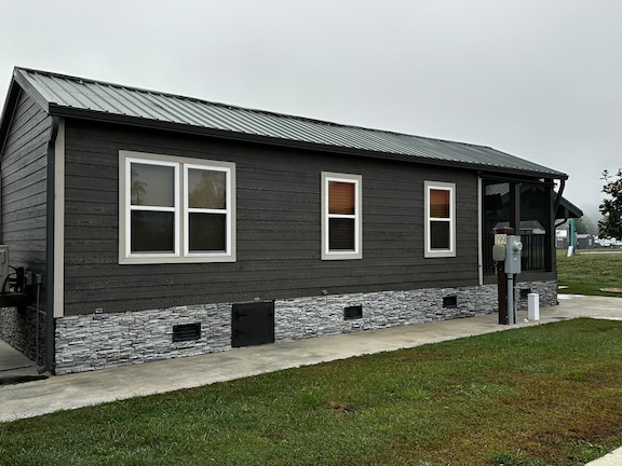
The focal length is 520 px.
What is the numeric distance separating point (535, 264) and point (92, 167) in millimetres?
10684

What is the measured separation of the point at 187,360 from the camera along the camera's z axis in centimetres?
690

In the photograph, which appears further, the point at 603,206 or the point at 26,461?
the point at 603,206

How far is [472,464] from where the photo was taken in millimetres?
3350

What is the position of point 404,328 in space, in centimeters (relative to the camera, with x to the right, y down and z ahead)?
(172, 176, 961)

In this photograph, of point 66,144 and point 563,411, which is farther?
point 66,144

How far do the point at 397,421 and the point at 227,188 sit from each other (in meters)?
4.60

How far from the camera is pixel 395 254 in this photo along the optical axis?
9923 mm

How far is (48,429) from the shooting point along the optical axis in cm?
400

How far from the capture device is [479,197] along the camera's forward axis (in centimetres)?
1141

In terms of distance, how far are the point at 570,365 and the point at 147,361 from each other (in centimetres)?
530

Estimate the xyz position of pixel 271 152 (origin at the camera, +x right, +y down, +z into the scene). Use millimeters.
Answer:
(-627, -1277, 8243)

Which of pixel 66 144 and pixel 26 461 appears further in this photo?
pixel 66 144

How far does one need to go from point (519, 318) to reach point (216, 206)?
6778 millimetres

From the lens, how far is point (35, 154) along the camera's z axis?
7.03 metres

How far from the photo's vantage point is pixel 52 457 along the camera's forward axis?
11.1 ft

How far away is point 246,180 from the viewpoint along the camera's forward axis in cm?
792

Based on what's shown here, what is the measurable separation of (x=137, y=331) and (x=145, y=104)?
3.34 meters

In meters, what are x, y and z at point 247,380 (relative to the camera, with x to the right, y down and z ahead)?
(-0.69, 1.61, 5.63)

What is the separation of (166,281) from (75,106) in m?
2.51

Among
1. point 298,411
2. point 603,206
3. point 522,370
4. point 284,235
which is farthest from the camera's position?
point 603,206

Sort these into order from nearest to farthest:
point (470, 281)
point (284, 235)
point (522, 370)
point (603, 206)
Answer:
point (522, 370) → point (284, 235) → point (470, 281) → point (603, 206)

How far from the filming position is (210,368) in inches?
252
